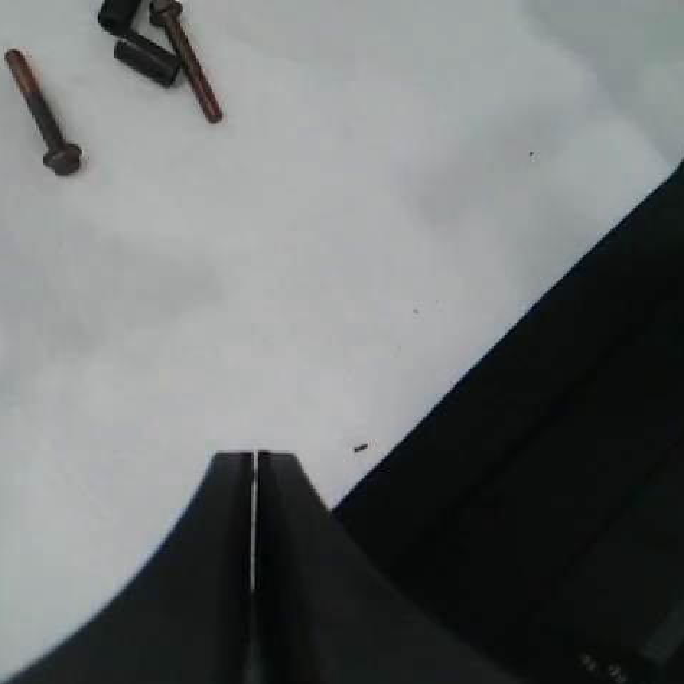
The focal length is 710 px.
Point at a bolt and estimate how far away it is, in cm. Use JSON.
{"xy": [64, 158], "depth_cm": 36.7}
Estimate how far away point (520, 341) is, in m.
0.41
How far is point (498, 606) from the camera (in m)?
0.38
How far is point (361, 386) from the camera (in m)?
0.39
